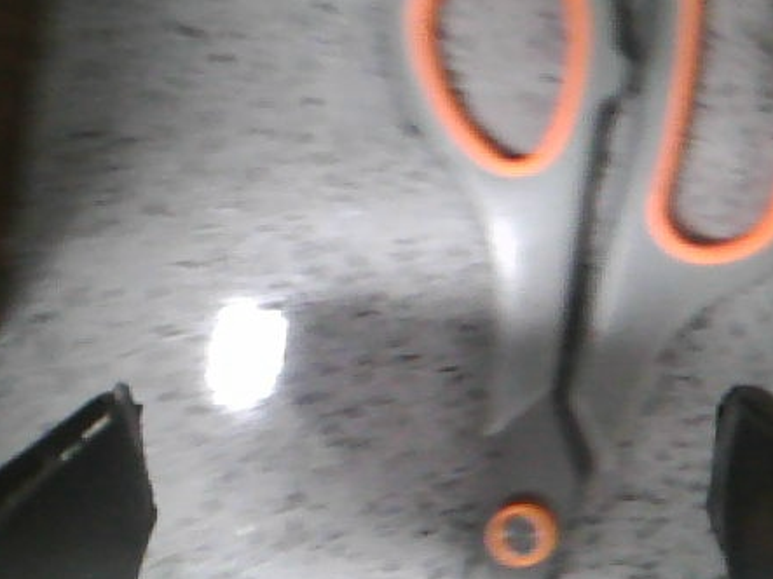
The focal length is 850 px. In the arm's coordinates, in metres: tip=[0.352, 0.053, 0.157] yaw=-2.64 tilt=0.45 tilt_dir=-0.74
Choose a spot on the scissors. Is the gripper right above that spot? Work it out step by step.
Scissors: at (580, 340)
Going straight down, the gripper lands at: (475, 400)
Error right in the picture ~ 0.020 m
Error up in the picture ~ 0.011 m
Picture right, in the arm's axes = (cos(yaw), sin(yaw)) = (cos(-2.64), sin(-2.64)) = (-0.877, -0.481)
Picture up, in the arm's axes = (-sin(yaw), cos(yaw)) = (0.481, -0.877)
Move = error right * picture right + error up * picture up = 0.020 * (-0.877, -0.481) + 0.011 * (0.481, -0.877) = (-0.012, -0.019) m
Goal = tip + move = (0.352, 0.053) + (-0.012, -0.019) = (0.340, 0.034) m
Distance to move = sqrt((-0.012)**2 + (-0.019)**2) = 0.022 m
Lined up (within 0.02 m)? 0.022 >= 0.02, so no
